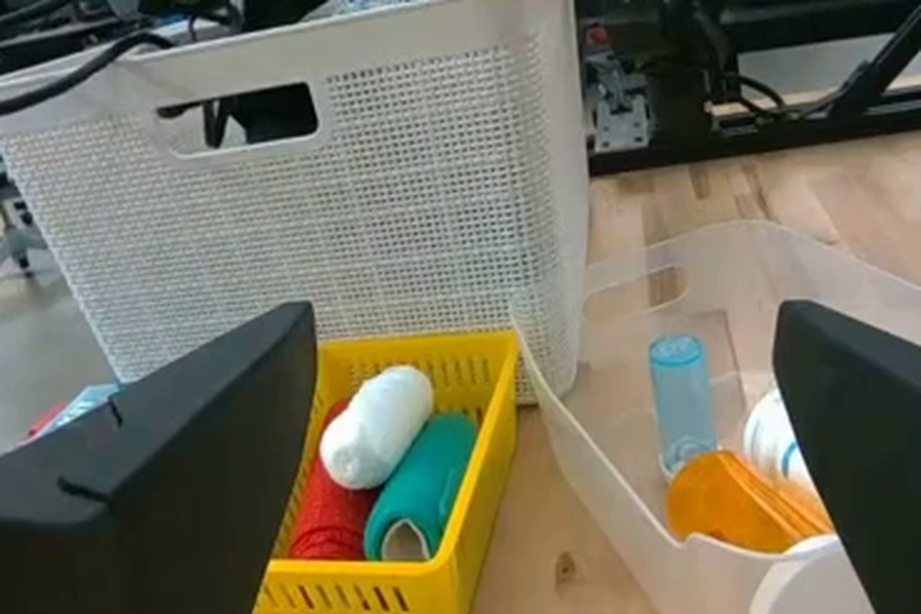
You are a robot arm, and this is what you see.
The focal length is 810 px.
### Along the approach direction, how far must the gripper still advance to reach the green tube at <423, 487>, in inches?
Approx. 6.2 inches.

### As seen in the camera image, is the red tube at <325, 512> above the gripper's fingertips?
No.

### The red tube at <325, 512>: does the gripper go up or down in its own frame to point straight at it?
Down.

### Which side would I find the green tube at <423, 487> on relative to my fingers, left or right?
Left.

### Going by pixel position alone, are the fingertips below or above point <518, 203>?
Below.

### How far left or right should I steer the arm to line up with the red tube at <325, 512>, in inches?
Left 2.8 inches.

